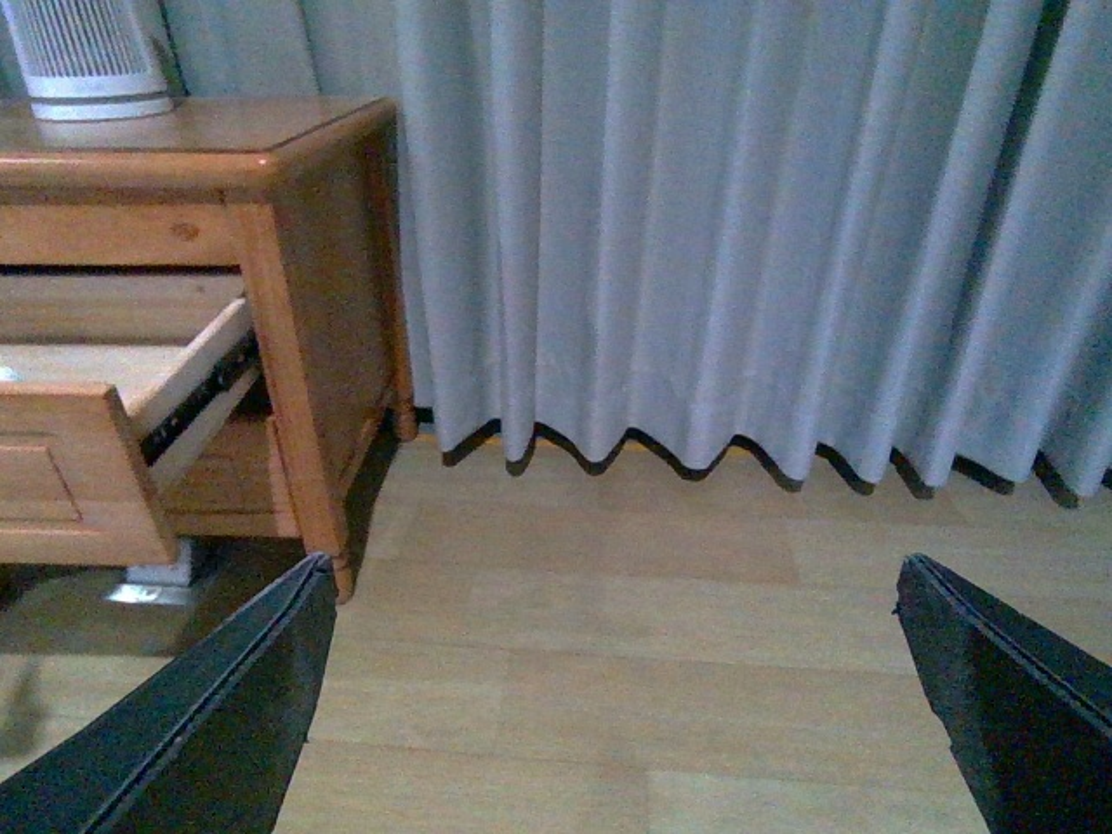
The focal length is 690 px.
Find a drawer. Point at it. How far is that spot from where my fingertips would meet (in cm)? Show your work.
Where the fingertips would meet: at (610, 580), depth ≈ 10.0 cm
Drawer: at (191, 233), depth ≈ 53.7 cm
Forward = object depth - fingertip depth = 53.7 - 10.0 = 43.7 cm
Right of the fingertips ≈ -29.3 cm
Down from the fingertips ≈ -17.2 cm
Straight-line distance = √(forward² + right² + down²) = √(43.7² + (-29.3)² + (-17.2)²) = 55.4 cm
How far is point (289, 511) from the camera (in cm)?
67.5
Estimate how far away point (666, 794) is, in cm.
62.6
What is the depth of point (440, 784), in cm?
63.3
